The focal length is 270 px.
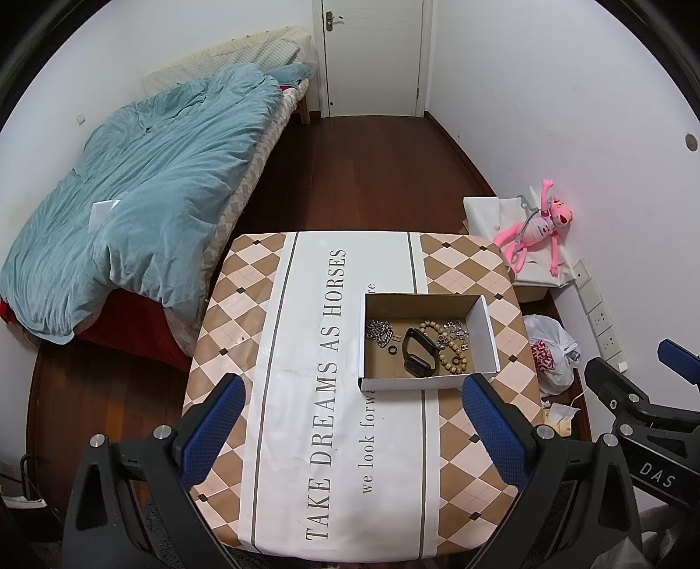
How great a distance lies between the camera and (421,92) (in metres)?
1.81

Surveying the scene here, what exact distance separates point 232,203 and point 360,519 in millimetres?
723

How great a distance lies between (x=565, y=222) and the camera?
665 millimetres

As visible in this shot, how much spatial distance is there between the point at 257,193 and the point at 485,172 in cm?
129.8

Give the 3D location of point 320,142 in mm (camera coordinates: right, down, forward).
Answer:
(-228, -1122, 1710)

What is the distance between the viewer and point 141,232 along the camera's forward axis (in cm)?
36.7

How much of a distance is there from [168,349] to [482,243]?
75.8 centimetres

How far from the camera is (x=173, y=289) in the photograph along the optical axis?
402 mm

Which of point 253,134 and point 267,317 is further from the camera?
point 253,134

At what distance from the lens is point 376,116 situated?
2024mm

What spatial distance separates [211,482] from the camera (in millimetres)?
279

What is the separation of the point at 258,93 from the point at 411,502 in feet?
4.74

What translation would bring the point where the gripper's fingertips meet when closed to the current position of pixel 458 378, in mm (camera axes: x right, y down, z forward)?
(134, 67, 177)

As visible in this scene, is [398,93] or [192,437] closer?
[192,437]

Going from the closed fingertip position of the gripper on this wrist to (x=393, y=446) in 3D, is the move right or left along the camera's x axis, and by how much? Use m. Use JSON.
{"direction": "right", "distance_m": 0.056}

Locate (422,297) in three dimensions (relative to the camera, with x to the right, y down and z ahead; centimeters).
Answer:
(10.0, 0.1, 37.1)

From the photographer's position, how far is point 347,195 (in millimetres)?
1323

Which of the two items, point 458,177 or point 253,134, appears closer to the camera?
point 253,134

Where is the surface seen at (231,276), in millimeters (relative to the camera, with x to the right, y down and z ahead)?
(-231, -40, 479)

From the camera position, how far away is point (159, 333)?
19.36 inches

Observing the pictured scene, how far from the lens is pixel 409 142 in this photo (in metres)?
1.70

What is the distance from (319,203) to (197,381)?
3.652 ft

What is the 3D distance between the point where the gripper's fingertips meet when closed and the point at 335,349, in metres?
0.27

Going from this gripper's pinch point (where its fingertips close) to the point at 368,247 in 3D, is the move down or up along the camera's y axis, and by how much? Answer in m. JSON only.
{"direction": "up", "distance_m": 0.131}

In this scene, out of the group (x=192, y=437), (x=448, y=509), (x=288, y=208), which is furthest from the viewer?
(x=288, y=208)

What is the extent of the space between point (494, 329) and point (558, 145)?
2.754 feet

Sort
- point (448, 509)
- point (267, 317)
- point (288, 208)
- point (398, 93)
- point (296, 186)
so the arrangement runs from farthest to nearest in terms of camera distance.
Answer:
point (398, 93) > point (296, 186) > point (288, 208) > point (267, 317) > point (448, 509)
